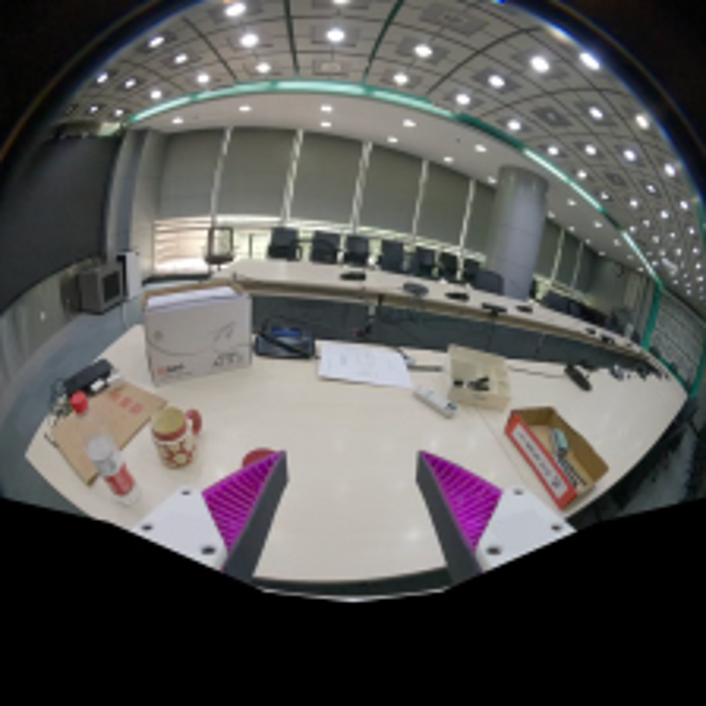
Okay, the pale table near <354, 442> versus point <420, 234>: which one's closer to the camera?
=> The pale table near <354, 442> is nearer the lens.
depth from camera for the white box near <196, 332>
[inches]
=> Close to 25.2 in.
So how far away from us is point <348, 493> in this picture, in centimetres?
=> It's about 46.8 cm away.
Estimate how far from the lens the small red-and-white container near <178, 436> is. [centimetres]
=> 40.5 cm or so.
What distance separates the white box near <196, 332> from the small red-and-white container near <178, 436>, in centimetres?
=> Around 32.6 cm.
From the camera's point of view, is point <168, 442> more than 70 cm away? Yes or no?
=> no
